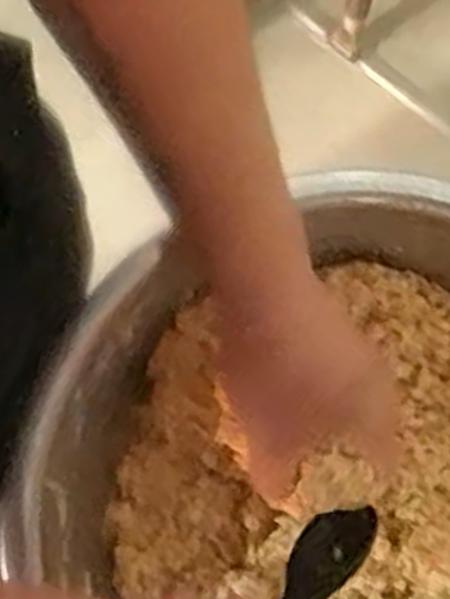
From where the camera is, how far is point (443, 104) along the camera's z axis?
4.961 ft

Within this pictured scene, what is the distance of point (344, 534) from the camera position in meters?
0.493

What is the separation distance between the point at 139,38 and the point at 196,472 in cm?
27.8

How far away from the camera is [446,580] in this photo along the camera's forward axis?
56.3cm

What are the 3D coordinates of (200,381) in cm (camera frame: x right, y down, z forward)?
(-1.4, 4.9, 59.8)

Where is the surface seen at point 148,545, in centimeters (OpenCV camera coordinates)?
(-4.5, 14.5, 59.4)

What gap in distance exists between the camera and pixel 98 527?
608 millimetres

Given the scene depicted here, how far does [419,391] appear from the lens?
0.610 m

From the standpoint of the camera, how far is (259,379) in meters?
0.465

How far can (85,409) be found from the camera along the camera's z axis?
1.842 feet

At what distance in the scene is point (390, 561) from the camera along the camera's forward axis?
0.574 meters

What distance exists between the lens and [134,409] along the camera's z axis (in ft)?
2.003

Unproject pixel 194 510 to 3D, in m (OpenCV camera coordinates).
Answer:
(-0.018, 0.124, 0.591)
